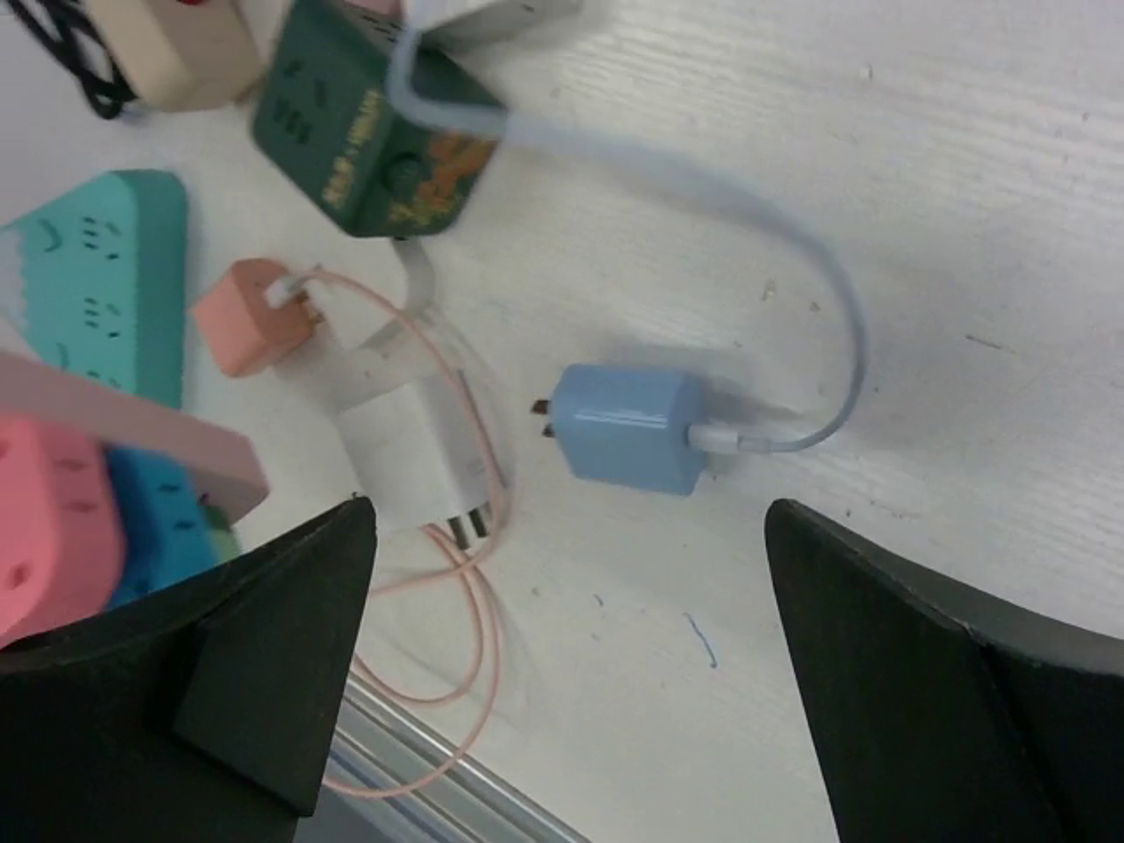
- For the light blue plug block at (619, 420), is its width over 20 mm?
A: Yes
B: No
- A
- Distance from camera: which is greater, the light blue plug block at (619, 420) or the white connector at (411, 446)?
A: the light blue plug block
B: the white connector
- B
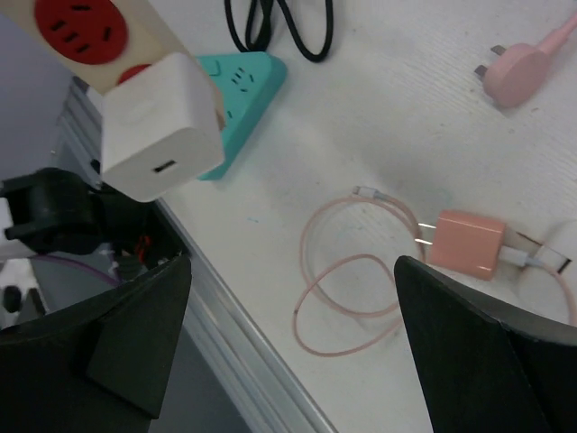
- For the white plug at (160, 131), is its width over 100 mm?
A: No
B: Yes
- A
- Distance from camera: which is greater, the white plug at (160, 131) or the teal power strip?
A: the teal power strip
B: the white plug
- A
